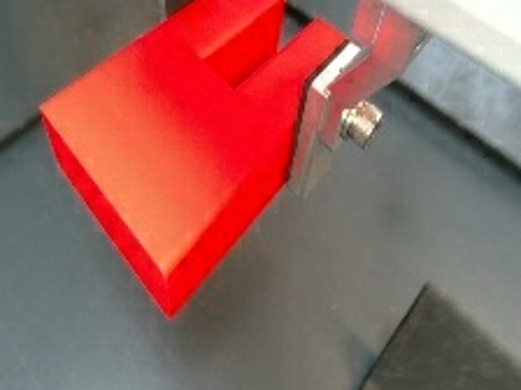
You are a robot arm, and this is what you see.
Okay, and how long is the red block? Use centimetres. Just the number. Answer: 11.0
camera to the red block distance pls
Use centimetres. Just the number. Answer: 11.9
